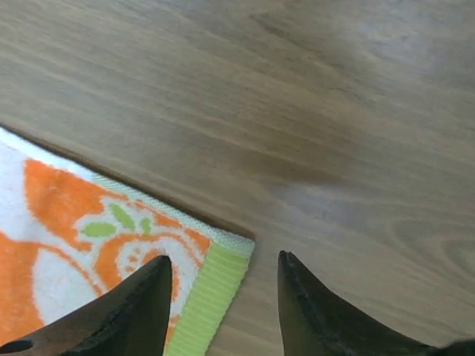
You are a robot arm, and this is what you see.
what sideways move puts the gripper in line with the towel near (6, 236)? About 107 millimetres to the left.
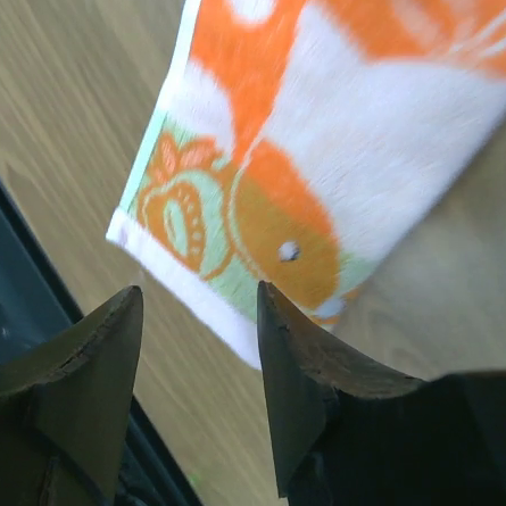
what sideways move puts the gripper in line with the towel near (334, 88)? About 50 millimetres to the right.
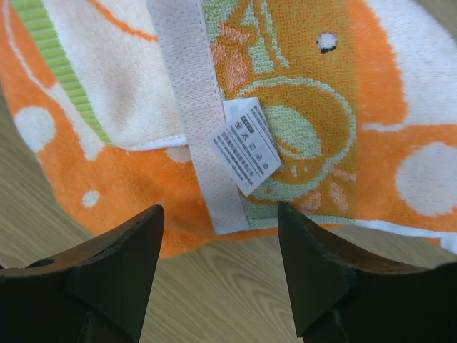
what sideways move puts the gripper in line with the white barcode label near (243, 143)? About 12 millimetres to the right.
